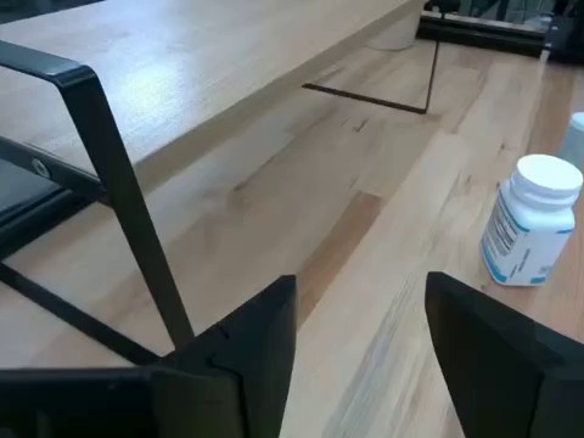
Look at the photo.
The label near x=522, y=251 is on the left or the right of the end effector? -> The label near x=522, y=251? right.
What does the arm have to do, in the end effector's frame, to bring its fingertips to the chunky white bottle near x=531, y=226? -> Shift 118 millimetres right, 30 millimetres down and 133 millimetres forward.
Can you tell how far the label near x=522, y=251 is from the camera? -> About 257 millimetres.
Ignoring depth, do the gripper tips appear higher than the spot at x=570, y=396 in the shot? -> Yes.
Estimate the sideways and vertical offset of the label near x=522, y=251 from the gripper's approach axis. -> The alignment correction needed for the label near x=522, y=251 in the gripper's frame is 119 millimetres right and 50 millimetres down.
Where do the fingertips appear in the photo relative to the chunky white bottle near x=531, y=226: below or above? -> The fingertips appear below the chunky white bottle near x=531, y=226 in the photo.
